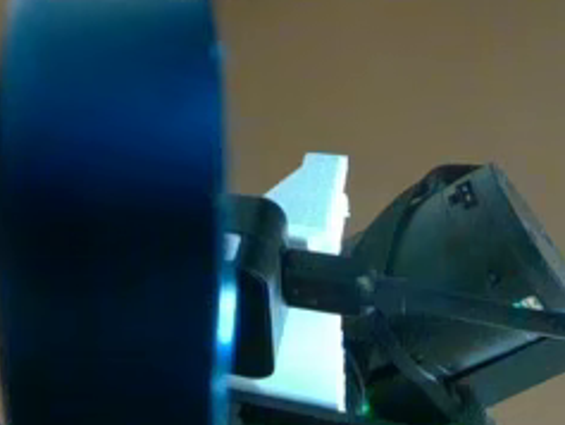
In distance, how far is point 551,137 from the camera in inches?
40.42

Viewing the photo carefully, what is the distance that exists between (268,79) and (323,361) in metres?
0.894

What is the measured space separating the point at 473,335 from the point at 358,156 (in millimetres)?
814

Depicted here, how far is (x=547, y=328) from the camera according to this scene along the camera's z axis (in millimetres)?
246

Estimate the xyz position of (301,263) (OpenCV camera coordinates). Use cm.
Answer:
(0.3, 1.2, 18.8)

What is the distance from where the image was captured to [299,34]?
3.559 feet

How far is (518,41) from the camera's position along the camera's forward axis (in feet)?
3.396

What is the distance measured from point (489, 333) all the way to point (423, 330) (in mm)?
20

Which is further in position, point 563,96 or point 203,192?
point 563,96

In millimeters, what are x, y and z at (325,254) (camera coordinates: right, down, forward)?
(9, 10, 196)

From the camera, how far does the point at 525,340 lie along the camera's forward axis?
0.267 m

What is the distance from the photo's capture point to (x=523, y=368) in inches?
11.08

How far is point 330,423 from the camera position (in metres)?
0.217

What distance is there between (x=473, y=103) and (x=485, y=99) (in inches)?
0.60

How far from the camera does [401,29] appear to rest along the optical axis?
1061 millimetres

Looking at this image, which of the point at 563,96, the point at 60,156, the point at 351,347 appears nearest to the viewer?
the point at 60,156

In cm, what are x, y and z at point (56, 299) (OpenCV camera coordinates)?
(-1.5, 0.6, 5.0)

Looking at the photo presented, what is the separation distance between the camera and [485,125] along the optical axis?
3.415 ft

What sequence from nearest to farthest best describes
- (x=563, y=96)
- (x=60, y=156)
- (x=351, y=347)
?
(x=60, y=156) → (x=351, y=347) → (x=563, y=96)

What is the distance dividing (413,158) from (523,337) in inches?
31.57

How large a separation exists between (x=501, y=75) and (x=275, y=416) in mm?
896

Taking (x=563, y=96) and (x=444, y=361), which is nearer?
(x=444, y=361)

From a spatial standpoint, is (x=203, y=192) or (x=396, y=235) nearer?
(x=203, y=192)
